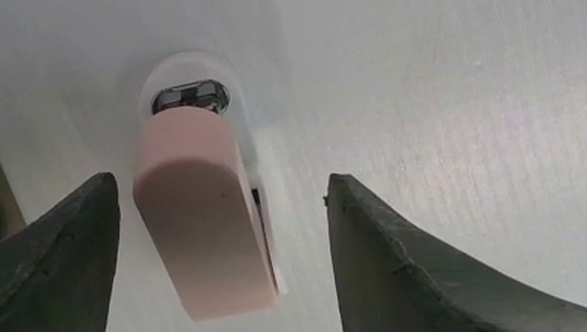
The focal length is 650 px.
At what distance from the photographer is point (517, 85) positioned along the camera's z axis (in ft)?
0.578

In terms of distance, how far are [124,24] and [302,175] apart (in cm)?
6.3

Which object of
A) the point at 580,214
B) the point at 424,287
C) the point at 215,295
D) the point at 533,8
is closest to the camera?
the point at 424,287

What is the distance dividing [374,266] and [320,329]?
0.102 m

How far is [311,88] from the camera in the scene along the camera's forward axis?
0.170 metres

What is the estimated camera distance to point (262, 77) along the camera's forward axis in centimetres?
16.8

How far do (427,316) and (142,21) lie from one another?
0.361 feet

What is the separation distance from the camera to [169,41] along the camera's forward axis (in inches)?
6.35

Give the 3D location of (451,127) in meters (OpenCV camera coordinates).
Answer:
(0.042, -0.011, 0.179)

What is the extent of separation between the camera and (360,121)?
0.176 metres

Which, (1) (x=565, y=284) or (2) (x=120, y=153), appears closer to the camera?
(2) (x=120, y=153)

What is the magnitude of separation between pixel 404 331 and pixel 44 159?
11.8 centimetres

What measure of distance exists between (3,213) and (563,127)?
0.154 meters

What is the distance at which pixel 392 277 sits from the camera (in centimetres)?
9.4

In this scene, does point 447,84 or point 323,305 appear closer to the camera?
point 447,84

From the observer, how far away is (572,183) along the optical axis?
0.190 m

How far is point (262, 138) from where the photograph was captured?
0.175 meters

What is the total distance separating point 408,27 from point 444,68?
1.5 cm

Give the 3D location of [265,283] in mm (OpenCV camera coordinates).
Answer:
(-7, 26, 146)

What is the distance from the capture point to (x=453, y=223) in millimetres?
191

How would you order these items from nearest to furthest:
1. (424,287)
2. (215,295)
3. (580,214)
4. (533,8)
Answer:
(424,287)
(215,295)
(533,8)
(580,214)

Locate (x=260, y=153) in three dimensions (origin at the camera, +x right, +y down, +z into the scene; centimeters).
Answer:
(-0.9, -0.4, 17.6)

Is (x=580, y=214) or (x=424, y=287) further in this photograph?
(x=580, y=214)
